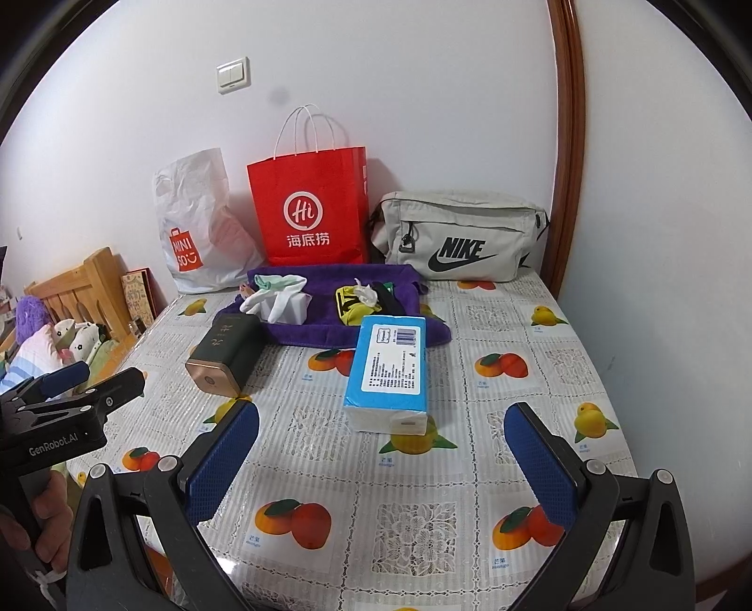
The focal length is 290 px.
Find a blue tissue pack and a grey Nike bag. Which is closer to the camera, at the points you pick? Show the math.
Blue tissue pack: pixel (385, 395), depth: about 30.5 cm
Grey Nike bag: pixel (447, 234), depth: about 55.0 cm
Comparison: 30.5 < 55.0
Closer to the camera: blue tissue pack
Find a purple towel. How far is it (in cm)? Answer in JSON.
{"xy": [322, 329], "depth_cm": 43.7}
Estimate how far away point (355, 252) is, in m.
0.601
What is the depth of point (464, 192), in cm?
59.7
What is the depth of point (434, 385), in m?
0.385
